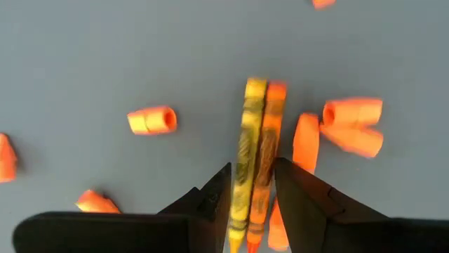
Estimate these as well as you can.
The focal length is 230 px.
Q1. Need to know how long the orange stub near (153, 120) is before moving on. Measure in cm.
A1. Approximately 2.2 cm

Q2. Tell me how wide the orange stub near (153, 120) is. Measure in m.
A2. Approximately 0.012 m

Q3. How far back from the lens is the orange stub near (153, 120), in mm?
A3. Approximately 100 mm

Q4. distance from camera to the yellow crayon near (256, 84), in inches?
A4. Approximately 3.8 in

